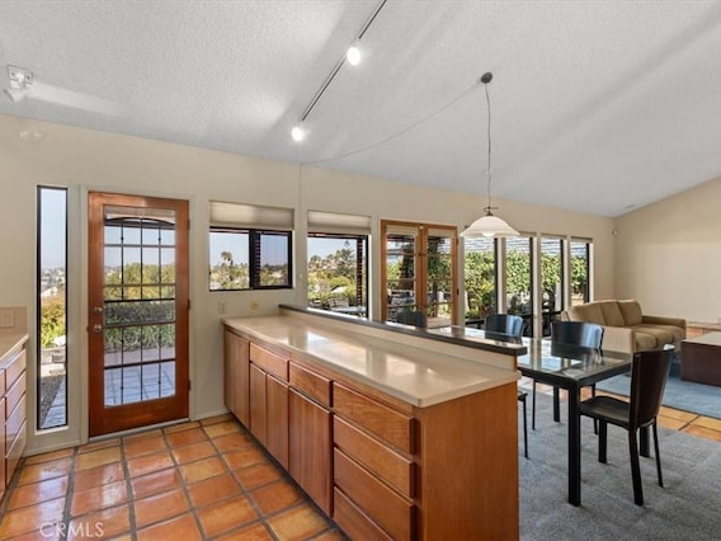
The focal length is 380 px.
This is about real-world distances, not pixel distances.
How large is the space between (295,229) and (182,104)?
1.59 metres

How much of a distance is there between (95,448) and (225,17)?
3.23m

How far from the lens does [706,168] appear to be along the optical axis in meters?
6.21

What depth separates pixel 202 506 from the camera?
2282mm

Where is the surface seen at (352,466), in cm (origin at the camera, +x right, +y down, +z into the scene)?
(-4, 93, 182)

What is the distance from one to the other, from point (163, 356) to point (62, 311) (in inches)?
33.5

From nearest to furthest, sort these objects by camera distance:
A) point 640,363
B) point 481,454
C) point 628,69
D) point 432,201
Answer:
point 481,454, point 640,363, point 628,69, point 432,201

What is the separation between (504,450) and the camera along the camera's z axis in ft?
5.78

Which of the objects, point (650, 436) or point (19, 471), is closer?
point (19, 471)

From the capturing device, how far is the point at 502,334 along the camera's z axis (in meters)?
3.59

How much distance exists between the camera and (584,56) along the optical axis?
2945 mm

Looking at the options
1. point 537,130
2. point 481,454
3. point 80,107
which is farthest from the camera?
point 537,130

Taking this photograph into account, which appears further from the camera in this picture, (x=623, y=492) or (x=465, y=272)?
(x=465, y=272)

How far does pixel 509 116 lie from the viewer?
143 inches

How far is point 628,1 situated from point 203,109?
3.01 metres

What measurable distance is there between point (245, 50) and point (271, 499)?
2.81 m

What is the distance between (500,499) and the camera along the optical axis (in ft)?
5.73

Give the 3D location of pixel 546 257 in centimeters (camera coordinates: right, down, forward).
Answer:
(333, -24, 696)

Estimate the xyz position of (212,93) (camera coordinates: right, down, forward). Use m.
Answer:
(-1.09, -1.30, 2.78)

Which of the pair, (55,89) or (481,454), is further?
(55,89)

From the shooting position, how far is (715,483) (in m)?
2.52

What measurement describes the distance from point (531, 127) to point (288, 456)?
373 cm

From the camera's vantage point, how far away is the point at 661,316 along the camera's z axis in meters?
7.01
